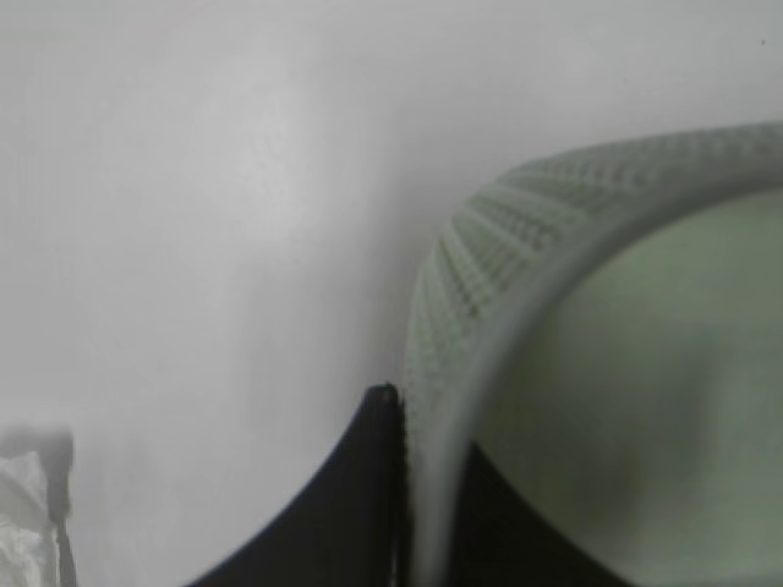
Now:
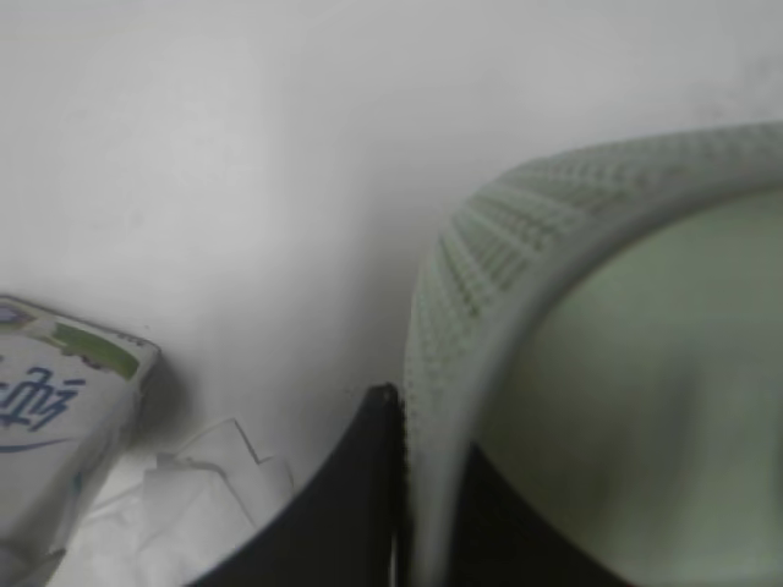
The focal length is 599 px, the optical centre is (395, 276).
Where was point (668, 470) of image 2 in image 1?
out of view
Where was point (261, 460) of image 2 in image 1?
out of view
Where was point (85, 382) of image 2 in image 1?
hidden
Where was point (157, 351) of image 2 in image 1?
hidden
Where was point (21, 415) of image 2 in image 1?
out of view
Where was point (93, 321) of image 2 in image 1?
hidden
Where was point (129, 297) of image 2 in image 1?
hidden
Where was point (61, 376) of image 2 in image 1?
hidden
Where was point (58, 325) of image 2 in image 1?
hidden
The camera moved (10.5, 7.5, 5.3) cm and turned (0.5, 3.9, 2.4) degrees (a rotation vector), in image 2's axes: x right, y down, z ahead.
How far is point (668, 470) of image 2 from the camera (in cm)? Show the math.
Match in image 1: out of view, so can't triangulate
Estimated depth ≈ 17.3 cm
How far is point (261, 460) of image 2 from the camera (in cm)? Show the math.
Match in image 1: out of view, so can't triangulate
Estimated depth ≈ 20.6 cm
